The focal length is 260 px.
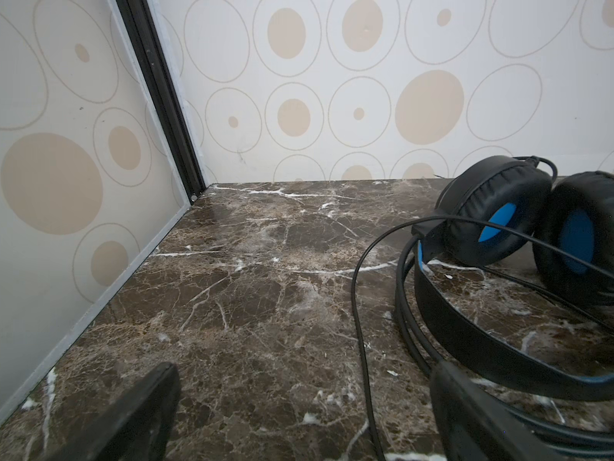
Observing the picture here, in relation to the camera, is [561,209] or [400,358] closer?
[400,358]

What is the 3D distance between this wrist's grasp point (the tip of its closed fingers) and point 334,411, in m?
0.111

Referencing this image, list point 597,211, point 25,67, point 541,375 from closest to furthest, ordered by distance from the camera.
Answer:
point 541,375, point 597,211, point 25,67

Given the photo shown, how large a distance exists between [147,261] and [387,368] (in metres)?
0.298

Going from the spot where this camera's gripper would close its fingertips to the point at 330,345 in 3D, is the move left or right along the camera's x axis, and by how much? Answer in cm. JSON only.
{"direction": "right", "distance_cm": 2.1}

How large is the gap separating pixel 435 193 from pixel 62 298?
0.503 metres

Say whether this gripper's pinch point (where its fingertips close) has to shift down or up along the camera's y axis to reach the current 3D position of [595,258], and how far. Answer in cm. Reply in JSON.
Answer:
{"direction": "up", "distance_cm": 3.2}

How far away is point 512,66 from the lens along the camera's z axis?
38.1cm

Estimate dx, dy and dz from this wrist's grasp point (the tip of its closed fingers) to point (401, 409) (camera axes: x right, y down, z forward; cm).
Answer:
(6.7, 6.4, 8.4)

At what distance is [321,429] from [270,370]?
0.055 m

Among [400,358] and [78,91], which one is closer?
[400,358]

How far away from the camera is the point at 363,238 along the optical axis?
0.328 metres

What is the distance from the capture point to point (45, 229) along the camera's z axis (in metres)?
0.274

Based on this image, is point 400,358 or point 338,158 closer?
point 400,358

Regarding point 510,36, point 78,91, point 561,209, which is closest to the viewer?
point 561,209

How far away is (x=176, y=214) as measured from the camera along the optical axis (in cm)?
48.7

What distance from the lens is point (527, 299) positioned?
23.9cm

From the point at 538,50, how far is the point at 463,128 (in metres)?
0.122

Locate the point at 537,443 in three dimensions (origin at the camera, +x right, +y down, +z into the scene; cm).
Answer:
(5.4, 4.7, 6.1)

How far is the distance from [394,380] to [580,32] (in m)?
0.496

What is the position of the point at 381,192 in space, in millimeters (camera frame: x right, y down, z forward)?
(119, -57, 414)

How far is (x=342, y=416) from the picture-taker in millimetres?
178

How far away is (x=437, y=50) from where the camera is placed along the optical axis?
1.248ft

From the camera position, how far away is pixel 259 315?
248 millimetres

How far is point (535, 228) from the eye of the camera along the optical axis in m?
0.255

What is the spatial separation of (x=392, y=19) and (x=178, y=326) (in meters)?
0.456

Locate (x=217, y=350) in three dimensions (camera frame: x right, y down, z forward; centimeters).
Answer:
(-7.8, 9.7, 22.4)
